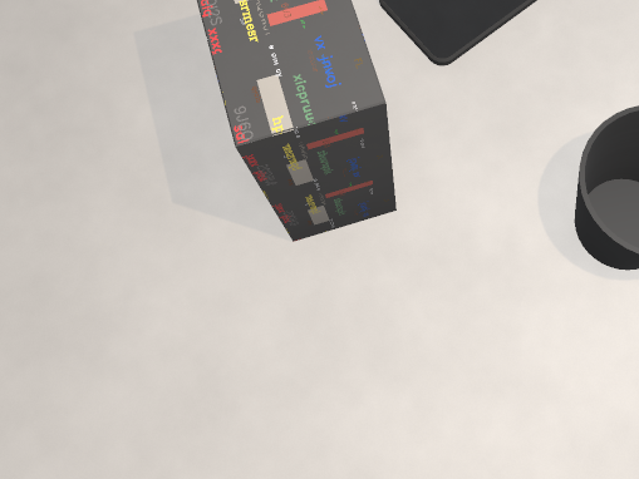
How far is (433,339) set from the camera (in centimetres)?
45.5

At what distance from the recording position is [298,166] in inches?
14.58

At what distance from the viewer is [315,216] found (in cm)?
44.8

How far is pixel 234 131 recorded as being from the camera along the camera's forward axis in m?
0.334

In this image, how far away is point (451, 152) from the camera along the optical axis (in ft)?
1.596

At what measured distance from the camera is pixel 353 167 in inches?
15.38

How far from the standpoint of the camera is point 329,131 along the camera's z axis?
0.342m

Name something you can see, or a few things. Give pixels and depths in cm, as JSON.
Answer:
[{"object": "box", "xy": [298, 82], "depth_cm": 33.7}]

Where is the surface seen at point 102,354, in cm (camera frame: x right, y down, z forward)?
(-13.3, 7.1, 48.0)

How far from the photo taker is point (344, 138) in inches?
13.92
